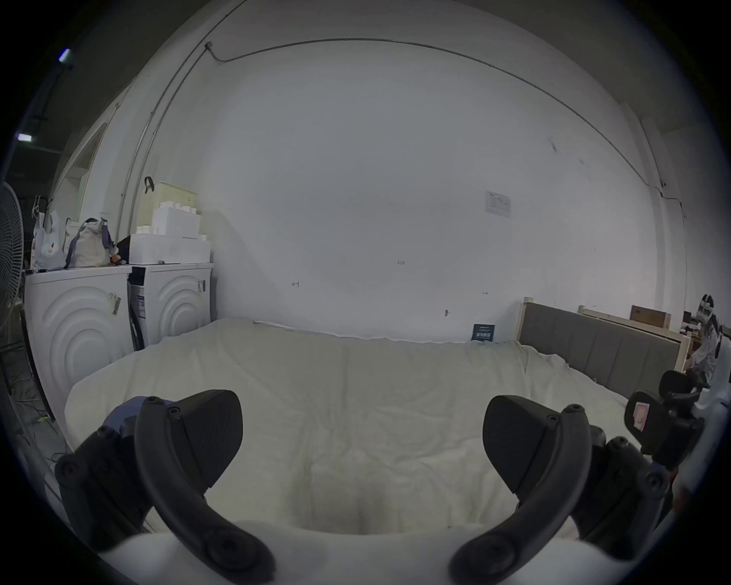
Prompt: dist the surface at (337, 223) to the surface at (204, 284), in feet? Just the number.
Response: 3.1

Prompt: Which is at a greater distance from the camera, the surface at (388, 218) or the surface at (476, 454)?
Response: surface at (388, 218)

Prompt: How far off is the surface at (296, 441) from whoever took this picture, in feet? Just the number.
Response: 1.3

